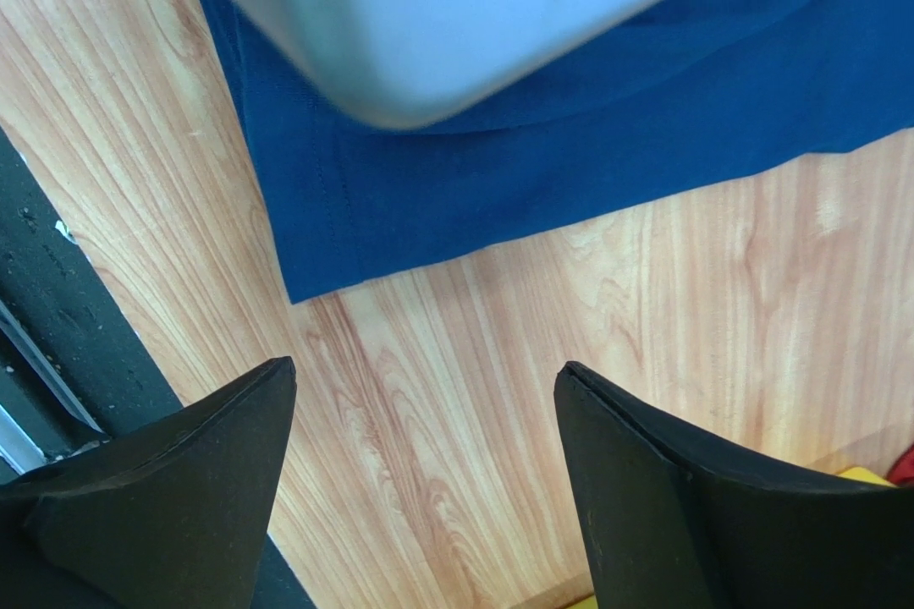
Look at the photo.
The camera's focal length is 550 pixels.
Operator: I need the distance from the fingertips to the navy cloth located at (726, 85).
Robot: 160 mm
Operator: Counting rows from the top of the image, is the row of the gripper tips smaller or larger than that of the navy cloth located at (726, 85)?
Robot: larger
